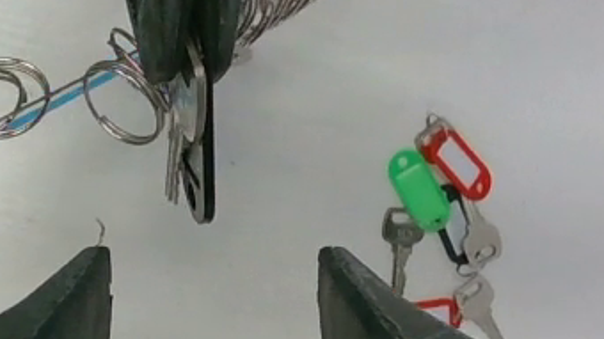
How far away along the pointing direction is the silver key at (x=476, y=293) from the gripper fingertips?
(A) 25.3 centimeters (B) 12.0 centimeters
(B) 12.0 centimeters
What's the left-right separation from the fingertips to the silver key at (x=476, y=293)?
(A) 14.8 centimeters to the right (B) 14.8 centimeters to the left
(A) 14.8 centimeters to the right
Straight-line distance, gripper fingertips to the small key at (x=400, y=231)?
(A) 5.5 centimeters (B) 11.8 centimeters (C) 2.5 centimeters (D) 25.5 centimeters
(D) 25.5 centimeters
